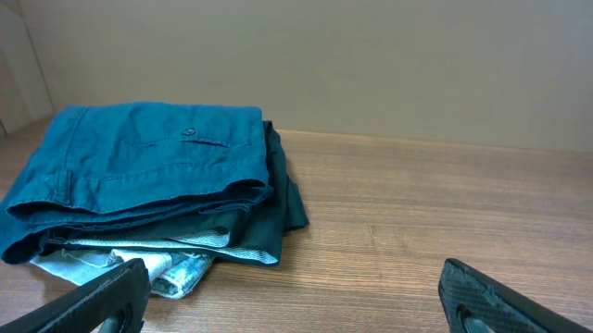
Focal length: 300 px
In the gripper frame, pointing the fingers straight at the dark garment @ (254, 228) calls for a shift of 1.6 inches left and 4.2 inches down.
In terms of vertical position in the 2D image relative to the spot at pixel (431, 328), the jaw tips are further up.
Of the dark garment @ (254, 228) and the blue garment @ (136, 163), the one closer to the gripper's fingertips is the dark garment.
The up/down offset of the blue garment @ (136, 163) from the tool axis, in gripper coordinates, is 2.3 inches down.
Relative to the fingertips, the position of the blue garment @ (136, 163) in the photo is higher.
